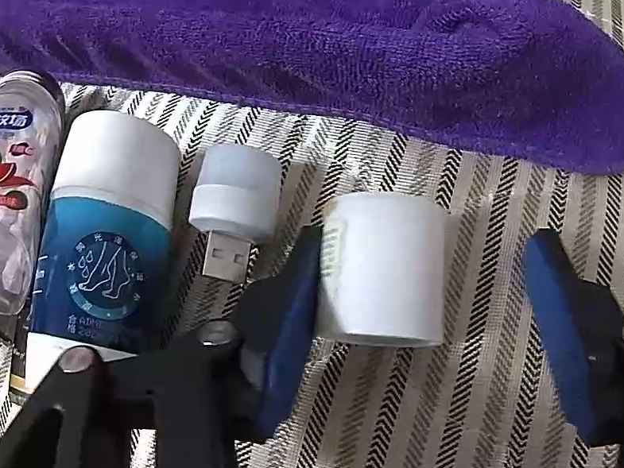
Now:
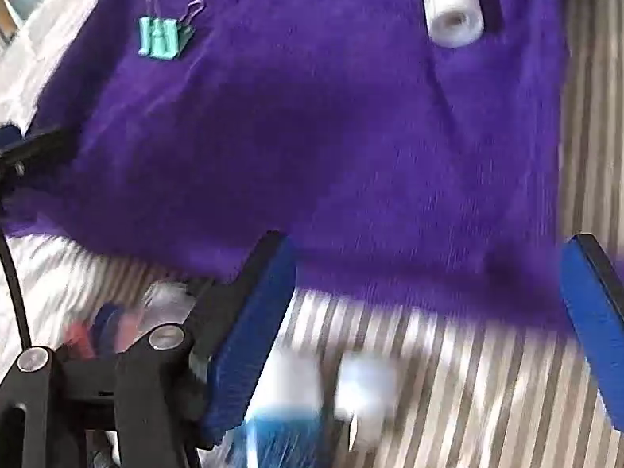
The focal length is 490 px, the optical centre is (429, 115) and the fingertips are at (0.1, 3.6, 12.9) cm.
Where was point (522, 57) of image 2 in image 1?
out of view
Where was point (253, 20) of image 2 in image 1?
out of view
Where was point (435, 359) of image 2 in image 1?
[337, 172]
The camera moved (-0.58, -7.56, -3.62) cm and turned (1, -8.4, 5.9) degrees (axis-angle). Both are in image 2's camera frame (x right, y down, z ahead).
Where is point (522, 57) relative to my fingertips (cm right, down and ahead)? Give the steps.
In image 1: out of view, so can't triangulate
Depth by eye ≈ 23.4 cm
Right of the camera = (x - centre x) · depth / focal length = (522 - 429) · 23.4 / 490 = 4.4 cm
Down from the camera = (y - centre y) · depth / focal length = (57 - 115) · 23.4 / 490 = -2.8 cm
Offset = (right, down, depth) - fingertips = (4.4, -2.8, 23.4) - (0.1, 3.6, 12.9) = (4.3, -6.4, 10.5) cm
Between the fingers? no
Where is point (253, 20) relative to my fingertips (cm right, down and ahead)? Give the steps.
In image 1: out of view, so can't triangulate
Depth by eye ≈ 30.0 cm
Right of the camera ≈ -11.5 cm
Down from the camera ≈ -6.2 cm
Offset = (right, down, depth) - fingertips = (-11.5, -6.2, 30.0) - (0.1, 3.6, 12.9) = (-11.6, -9.8, 17.1) cm
Between the fingers? no
